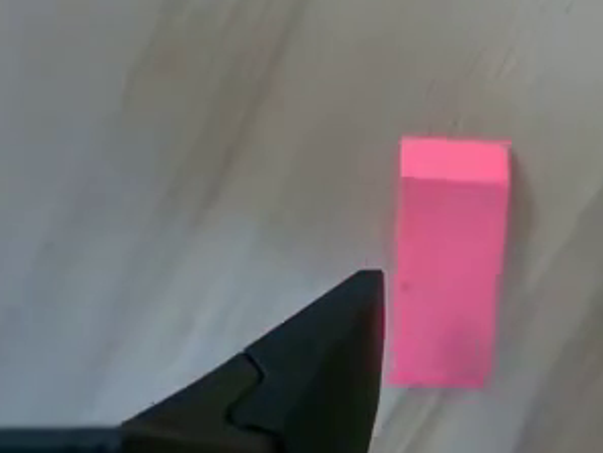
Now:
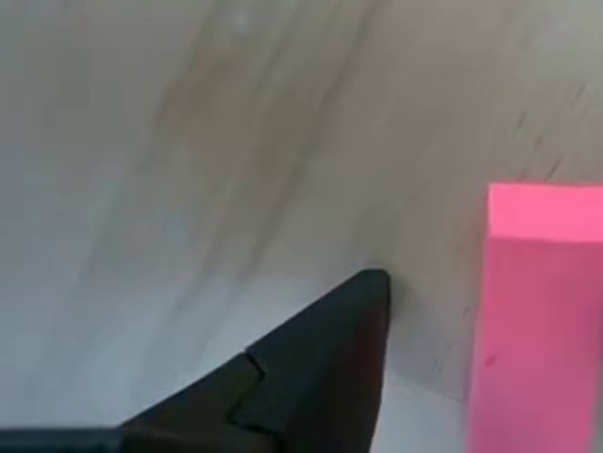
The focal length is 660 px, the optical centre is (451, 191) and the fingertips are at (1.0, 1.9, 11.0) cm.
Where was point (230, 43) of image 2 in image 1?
[190, 16]
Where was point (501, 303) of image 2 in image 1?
[412, 233]
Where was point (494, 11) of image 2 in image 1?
out of view
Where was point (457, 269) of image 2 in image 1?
[375, 208]
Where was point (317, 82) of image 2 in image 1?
[261, 52]
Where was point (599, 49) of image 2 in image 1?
[488, 27]
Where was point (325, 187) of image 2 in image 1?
[267, 141]
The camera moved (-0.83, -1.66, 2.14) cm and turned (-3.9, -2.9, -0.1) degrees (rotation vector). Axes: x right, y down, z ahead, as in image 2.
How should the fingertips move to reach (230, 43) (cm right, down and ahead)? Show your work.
Same point in image 1: (190, 16)
Lens distortion: small
Without the rotation = (190, 16) rotated by (3.9, 2.9, 0.1) degrees = (223, -30)
Shift in y = -30 − 43 = -73 px
Pixels from centre = -30 − 191 = -221 px
Depth = (focal length × move down − pixels from centre × move ahead) ÷ shift = (660 × (-1.66) − (-221) × 2.14) ÷ (-73) = (-1095.6 − (-472.94)) ÷ (-73) = -622.66 ÷ (-73) = 8.5 cm
Right of the camera = (x − centre x) × depth ÷ focal length = (230 − 451) × 8.5 ÷ 660 = -2.8 cm
Down from the camera = (y − centre y) × depth ÷ focal length = (43 − 191) × 8.5 ÷ 660 = -1.9 cm
From the fingertips = (right, down, depth) − fingertips = (-2.8, -1.9, 8.5) − (1.0, 1.9, 11.0) = (-3.8, -3.8, -2.5) cm
Is that point where the fingertips would close? no
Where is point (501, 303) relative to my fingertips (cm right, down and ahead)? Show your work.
Same point in image 1: (412, 233)
Lens distortion: small
Without the rotation = (412, 233) rotated by (3.9, 2.9, 0.1) degrees = (445, 188)
Shift in y = 188 − 303 = -115 px
Pixels from centre = 188 − 191 = -3 px
Depth = (focal length × move down − pixels from centre × move ahead) ÷ shift = (660 × (-1.66) − (-3) × 2.14) ÷ (-115) = (-1095.6 − (-6.42)) ÷ (-115) = -1089.18 ÷ (-115) = 9.5 cm
Right of the camera = (x − centre x) × depth ÷ focal length = (501 − 451) × 9.5 ÷ 660 = 0.7 cm
Down from the camera = (y − centre y) × depth ÷ focal length = (303 − 191) × 9.5 ÷ 660 = 1.6 cm
From the fingertips = (right, down, depth) − fingertips = (0.7, 1.6, 9.5) − (1.0, 1.9, 11.0) = (-0.3, -0.3, -1.5) cm
Is that point where the fingertips would close? yes
